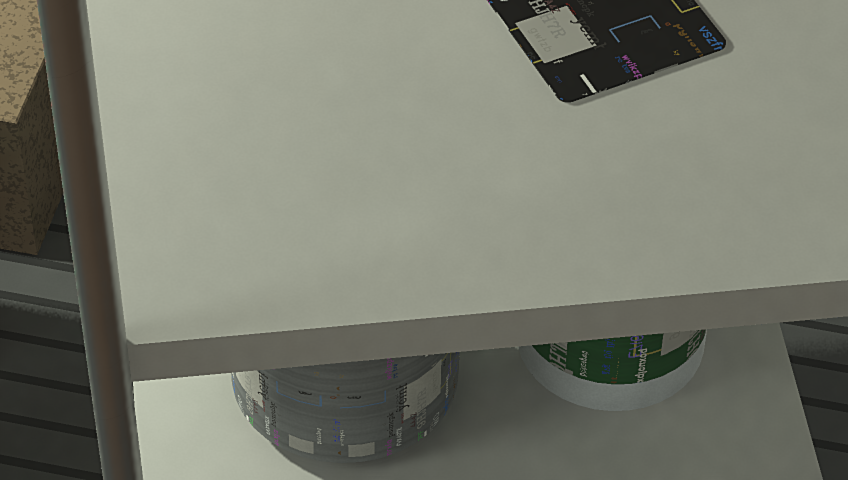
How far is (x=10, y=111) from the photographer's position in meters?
1.153

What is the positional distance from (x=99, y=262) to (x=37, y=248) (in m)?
0.590

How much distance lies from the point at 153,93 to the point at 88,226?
4.33 inches

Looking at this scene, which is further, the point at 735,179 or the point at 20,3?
the point at 20,3

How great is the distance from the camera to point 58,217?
123.6 centimetres

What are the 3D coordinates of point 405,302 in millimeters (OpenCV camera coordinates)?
(-5, 16, 678)

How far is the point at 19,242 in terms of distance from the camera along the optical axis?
1212 mm

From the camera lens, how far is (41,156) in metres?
1.196

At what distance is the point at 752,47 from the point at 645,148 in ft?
0.169

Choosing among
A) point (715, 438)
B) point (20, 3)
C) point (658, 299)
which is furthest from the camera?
point (20, 3)

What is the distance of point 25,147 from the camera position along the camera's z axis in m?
1.168

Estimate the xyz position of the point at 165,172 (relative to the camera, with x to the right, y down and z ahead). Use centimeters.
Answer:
(-7.0, -1.8, 70.7)

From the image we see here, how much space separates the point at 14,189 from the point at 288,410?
0.361m

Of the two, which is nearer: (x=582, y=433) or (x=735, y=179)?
(x=735, y=179)

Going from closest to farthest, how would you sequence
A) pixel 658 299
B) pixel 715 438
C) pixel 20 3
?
pixel 658 299, pixel 715 438, pixel 20 3

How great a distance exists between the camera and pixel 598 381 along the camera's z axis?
888 millimetres

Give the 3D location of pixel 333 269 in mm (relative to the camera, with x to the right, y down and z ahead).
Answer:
(-24, 8, 685)

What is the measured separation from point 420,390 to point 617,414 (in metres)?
0.078

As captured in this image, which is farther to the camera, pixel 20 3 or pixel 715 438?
pixel 20 3

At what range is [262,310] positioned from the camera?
675 millimetres

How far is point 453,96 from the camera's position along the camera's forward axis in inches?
28.63

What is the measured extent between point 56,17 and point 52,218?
66.8 cm

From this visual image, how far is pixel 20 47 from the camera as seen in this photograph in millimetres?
1180
